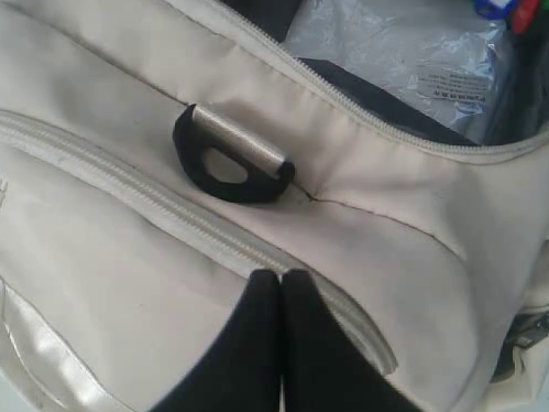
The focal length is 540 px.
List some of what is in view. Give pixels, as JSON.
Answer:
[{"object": "clear crinkled plastic packet", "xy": [406, 36]}]

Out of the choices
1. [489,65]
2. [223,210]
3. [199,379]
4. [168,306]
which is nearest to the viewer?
[199,379]

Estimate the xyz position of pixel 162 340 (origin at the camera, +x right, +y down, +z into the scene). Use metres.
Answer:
(-0.055, 0.066, 0.272)

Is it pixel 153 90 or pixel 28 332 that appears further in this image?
pixel 28 332

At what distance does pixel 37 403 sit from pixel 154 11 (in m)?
0.209

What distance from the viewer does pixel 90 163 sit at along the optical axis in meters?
0.178

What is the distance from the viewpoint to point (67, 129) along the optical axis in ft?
0.600

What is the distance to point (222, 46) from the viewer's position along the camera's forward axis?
7.99 inches

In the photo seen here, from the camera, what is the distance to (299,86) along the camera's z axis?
204 millimetres

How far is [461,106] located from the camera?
1.252 ft

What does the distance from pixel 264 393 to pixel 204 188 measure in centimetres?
11.9

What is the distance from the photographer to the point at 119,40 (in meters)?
0.203

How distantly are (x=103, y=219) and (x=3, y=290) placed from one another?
0.511 feet

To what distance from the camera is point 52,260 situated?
0.287 metres

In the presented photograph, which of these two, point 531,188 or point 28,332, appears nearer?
point 531,188

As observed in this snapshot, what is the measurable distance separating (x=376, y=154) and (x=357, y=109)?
0.064 feet

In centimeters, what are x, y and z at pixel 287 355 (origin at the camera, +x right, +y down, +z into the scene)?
(0.2, 2.3, 8.8)

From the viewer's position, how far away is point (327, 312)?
97 mm
